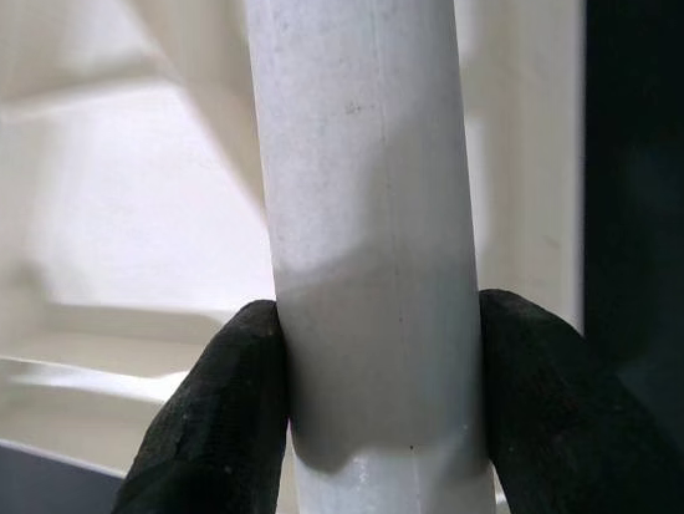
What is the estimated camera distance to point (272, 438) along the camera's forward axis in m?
0.081

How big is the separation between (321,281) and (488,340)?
3.0cm

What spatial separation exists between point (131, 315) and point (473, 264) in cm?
21.2

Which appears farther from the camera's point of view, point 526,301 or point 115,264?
point 115,264

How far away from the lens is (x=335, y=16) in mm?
75

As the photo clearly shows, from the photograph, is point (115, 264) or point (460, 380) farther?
point (115, 264)

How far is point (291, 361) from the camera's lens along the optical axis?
0.287ft

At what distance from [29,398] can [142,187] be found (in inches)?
5.95

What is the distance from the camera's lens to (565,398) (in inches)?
2.54

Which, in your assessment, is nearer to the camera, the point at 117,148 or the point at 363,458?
the point at 363,458

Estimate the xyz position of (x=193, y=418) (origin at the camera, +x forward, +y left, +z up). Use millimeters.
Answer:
(66, 19, -21)

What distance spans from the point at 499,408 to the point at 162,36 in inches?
6.50

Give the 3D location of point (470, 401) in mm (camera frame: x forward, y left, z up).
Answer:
(82, -21, -23)

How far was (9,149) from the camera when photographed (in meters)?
0.228

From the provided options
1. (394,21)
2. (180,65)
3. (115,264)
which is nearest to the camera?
(394,21)

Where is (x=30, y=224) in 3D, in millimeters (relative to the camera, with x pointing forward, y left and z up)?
(239, 146, 15)

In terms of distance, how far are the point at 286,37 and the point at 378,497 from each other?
0.073 meters

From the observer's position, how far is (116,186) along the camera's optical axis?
0.225 meters

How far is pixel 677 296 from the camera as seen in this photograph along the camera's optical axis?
6.12 inches

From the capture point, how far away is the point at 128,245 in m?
0.240

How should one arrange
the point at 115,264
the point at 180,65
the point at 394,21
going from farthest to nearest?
the point at 115,264, the point at 180,65, the point at 394,21

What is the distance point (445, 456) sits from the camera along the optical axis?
79 millimetres

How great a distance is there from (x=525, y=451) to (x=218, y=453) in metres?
0.041
